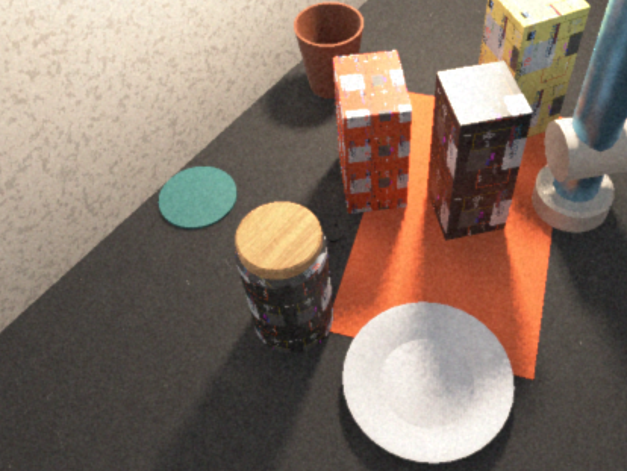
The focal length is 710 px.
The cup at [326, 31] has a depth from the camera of 91.6 cm.
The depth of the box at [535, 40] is 72.7 cm.
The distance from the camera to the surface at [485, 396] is 66.6 cm.
